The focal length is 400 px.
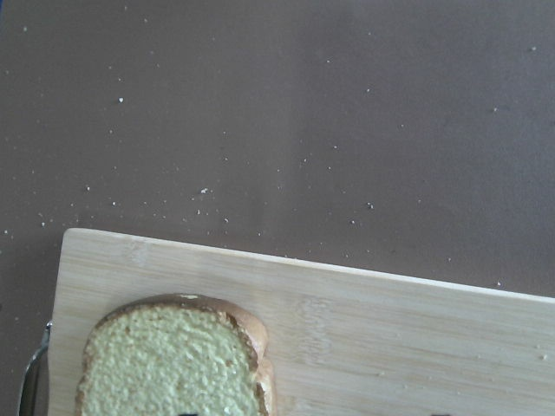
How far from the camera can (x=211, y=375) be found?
0.218m

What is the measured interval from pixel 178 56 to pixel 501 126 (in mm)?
201

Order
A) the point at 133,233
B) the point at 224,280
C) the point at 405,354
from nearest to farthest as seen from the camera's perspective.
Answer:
the point at 405,354
the point at 224,280
the point at 133,233

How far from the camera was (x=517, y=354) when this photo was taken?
20.7 centimetres

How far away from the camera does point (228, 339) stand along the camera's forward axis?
0.216 m

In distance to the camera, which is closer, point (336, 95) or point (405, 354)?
point (405, 354)

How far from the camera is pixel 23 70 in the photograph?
0.919 feet

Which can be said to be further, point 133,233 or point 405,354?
point 133,233

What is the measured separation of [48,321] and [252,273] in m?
0.150

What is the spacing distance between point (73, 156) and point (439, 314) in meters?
0.250

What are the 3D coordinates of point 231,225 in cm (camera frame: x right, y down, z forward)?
(-2.9, 1.2, 25.1)

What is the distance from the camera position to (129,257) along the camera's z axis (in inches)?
9.68

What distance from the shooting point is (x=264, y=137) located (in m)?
0.249

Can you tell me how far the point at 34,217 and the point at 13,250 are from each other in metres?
0.027

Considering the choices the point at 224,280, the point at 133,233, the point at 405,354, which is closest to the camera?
the point at 405,354

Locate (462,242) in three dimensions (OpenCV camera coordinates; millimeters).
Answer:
(105, 20, 228)

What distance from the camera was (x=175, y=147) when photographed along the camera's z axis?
0.259 metres

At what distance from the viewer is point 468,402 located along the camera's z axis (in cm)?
21.0

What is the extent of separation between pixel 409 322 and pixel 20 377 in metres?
0.259

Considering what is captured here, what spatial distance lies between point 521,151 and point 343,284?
0.125 meters

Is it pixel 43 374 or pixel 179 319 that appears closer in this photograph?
pixel 179 319

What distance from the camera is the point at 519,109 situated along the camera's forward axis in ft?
0.738

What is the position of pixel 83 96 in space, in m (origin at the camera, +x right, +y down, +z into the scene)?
(-0.132, -0.075, 0.271)
